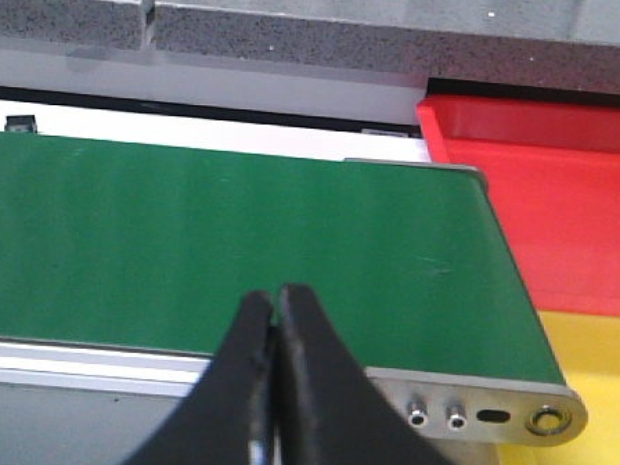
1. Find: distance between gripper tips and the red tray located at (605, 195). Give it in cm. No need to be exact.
Roughly 45 cm.
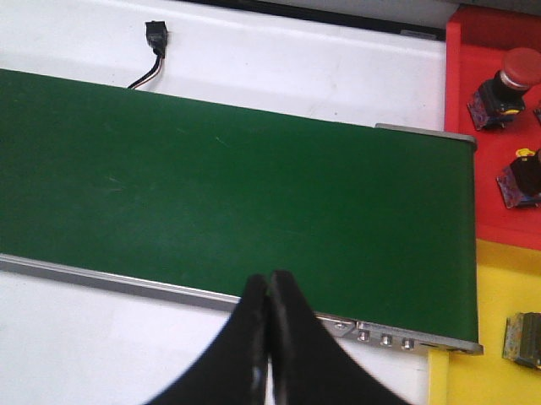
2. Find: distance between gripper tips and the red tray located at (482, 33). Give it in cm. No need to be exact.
Roughly 43 cm.
